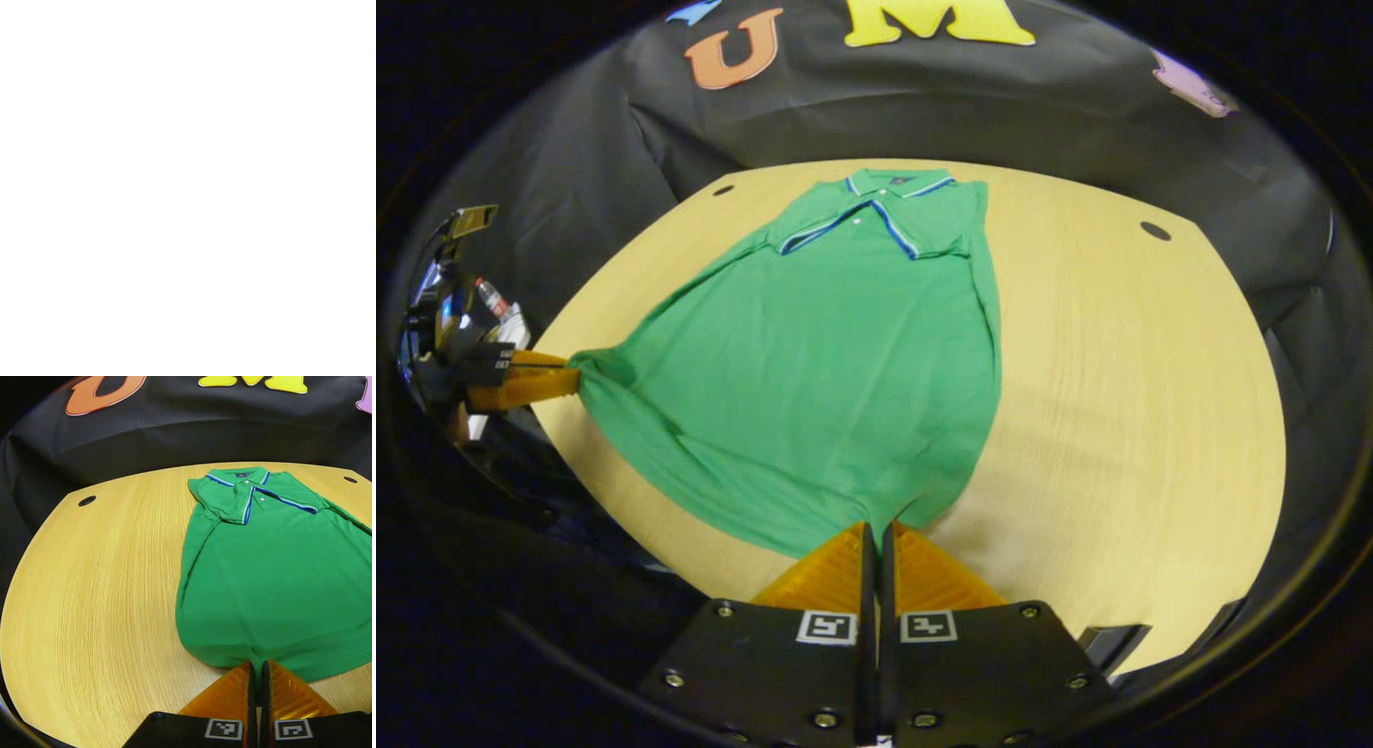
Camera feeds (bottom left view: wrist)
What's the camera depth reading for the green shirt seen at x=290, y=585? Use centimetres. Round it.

22 centimetres.

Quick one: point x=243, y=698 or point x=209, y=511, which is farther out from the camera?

Point x=209, y=511.

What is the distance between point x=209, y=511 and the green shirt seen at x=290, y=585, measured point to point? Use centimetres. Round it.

21 centimetres.

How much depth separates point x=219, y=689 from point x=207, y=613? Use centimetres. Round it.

11 centimetres.

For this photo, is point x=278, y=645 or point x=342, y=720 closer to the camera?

Point x=342, y=720.

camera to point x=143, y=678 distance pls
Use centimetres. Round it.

17 centimetres.

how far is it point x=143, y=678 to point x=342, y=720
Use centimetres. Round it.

18 centimetres.

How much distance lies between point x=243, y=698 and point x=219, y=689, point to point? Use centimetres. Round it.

2 centimetres.

